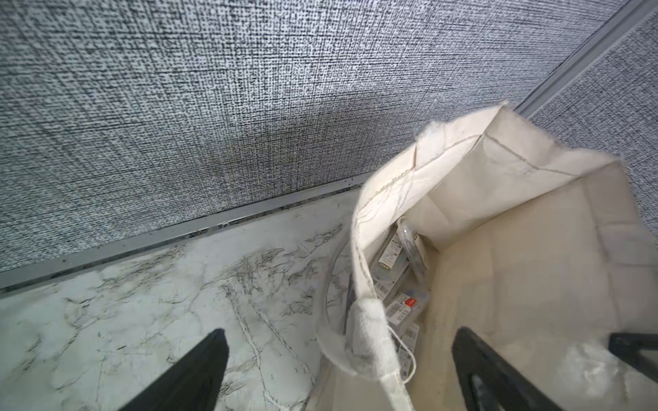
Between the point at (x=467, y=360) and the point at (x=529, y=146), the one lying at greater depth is the point at (x=529, y=146).
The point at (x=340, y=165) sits 0.48 meters from the camera.
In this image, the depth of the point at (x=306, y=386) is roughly 0.33 meters.
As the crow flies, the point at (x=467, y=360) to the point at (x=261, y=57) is 0.28 meters.
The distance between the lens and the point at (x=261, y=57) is 0.24 meters.
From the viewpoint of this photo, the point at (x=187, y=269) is 0.35 meters away.
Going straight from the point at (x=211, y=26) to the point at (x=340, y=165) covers 0.31 meters.
